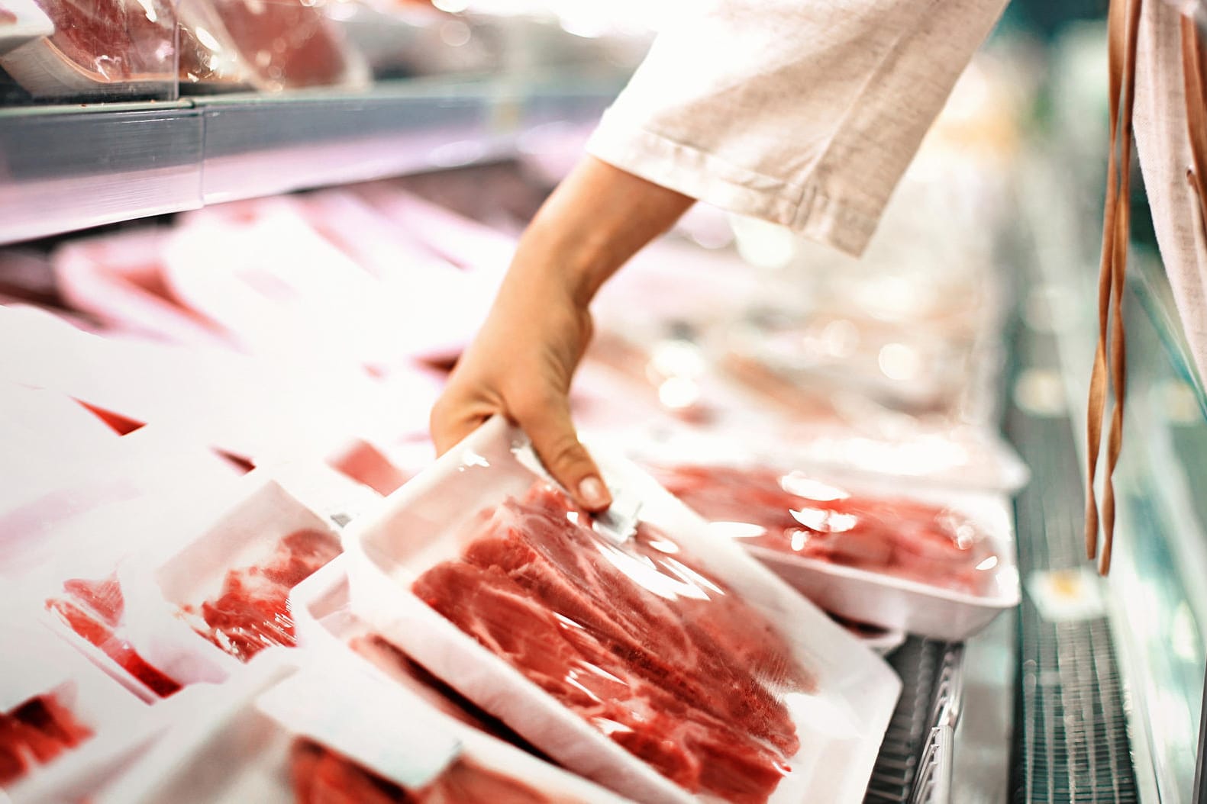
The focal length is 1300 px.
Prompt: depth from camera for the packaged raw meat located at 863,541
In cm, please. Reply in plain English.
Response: The z-distance from the camera to the packaged raw meat located at 863,541 is 72.9 centimetres.

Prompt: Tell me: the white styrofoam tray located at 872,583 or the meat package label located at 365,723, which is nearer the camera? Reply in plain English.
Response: Of the white styrofoam tray located at 872,583 and the meat package label located at 365,723, the camera is closer to the meat package label.

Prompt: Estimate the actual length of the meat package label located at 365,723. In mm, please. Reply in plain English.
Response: The estimated length of the meat package label located at 365,723 is 73 millimetres.

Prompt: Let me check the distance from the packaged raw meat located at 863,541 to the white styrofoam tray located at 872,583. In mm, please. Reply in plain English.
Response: The distance of the packaged raw meat located at 863,541 from the white styrofoam tray located at 872,583 is about 44 millimetres.

